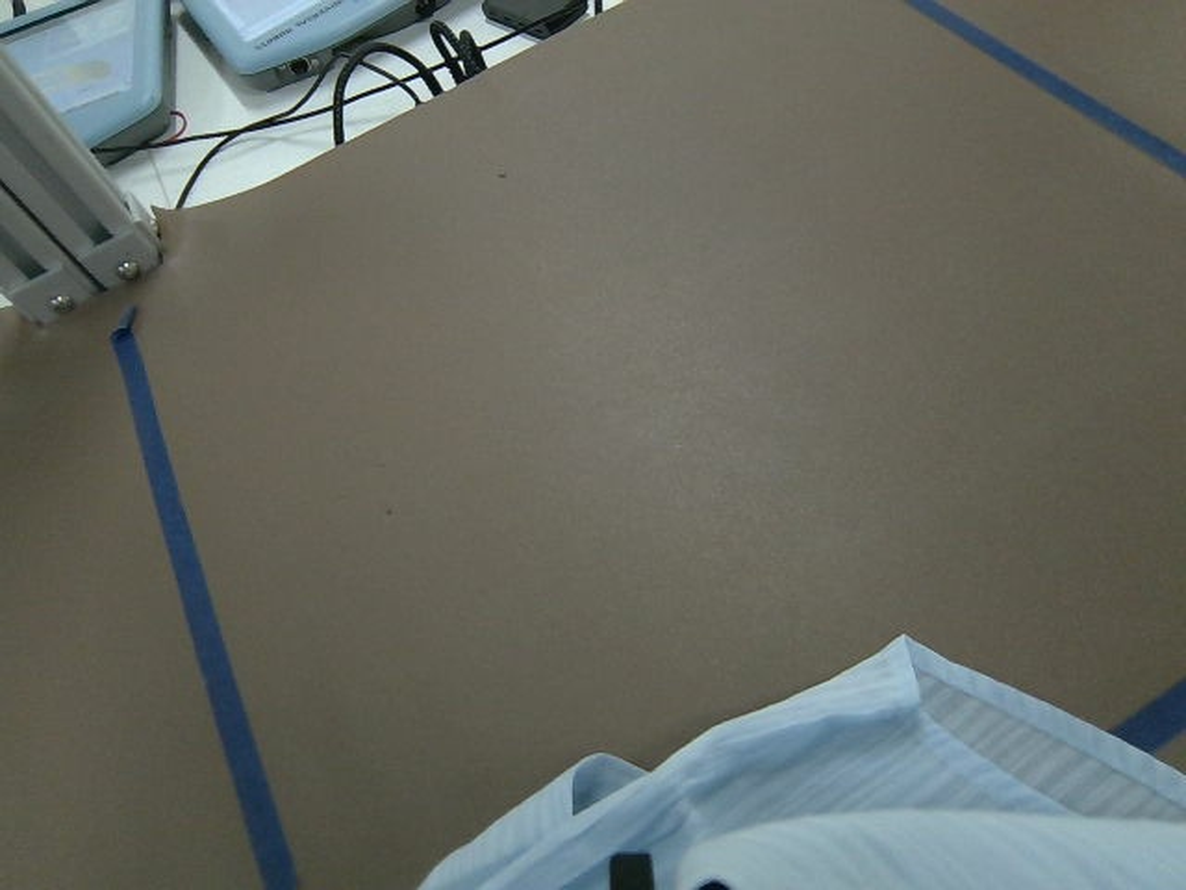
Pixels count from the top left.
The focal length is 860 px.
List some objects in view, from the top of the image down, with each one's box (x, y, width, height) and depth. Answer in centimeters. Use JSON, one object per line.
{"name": "light blue electronic device", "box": [0, 0, 174, 148], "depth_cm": 67.1}
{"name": "black cable", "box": [430, 20, 57, 65], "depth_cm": 50.9}
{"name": "aluminum profile frame", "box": [0, 48, 161, 275], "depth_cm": 37.2}

